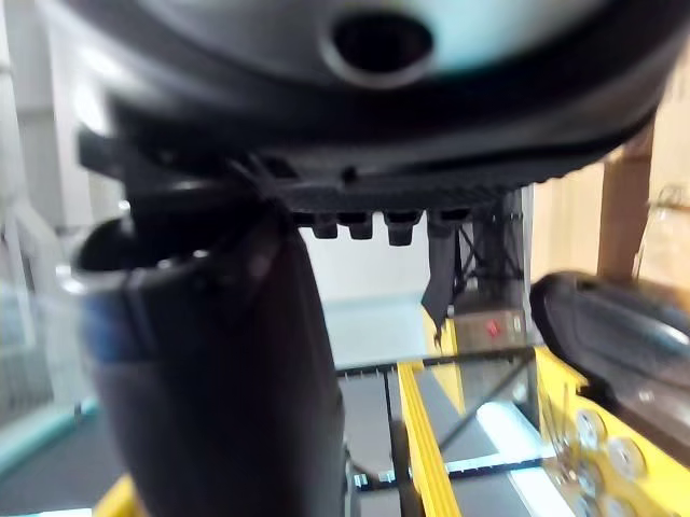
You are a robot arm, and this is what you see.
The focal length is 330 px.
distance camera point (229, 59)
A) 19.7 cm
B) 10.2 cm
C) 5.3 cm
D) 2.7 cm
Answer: C)
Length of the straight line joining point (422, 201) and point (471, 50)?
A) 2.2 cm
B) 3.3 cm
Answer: B)
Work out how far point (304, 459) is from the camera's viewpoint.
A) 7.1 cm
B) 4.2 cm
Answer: A)
